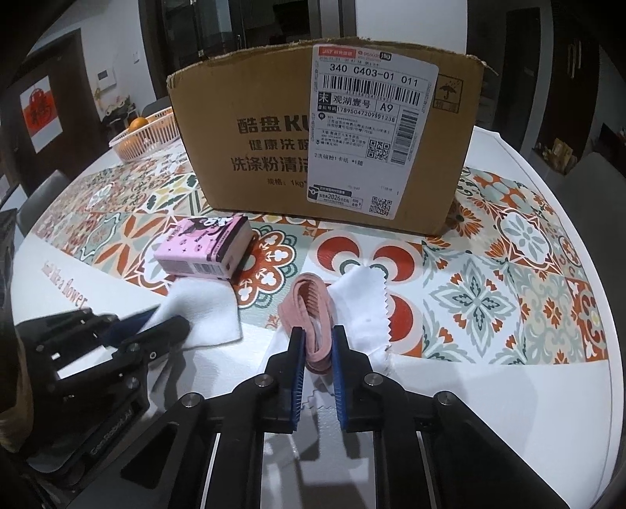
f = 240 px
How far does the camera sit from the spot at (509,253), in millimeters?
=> That's 176 mm.
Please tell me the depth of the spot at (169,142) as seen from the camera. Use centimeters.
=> The camera is 44.7 cm from the spot at (169,142).
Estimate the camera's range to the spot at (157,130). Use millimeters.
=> Estimated at 403 mm.
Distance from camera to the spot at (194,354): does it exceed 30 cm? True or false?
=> False.
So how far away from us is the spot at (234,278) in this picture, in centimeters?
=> 17.7 cm, roughly.
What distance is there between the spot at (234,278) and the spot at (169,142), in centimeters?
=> It comes to 51.1 cm.
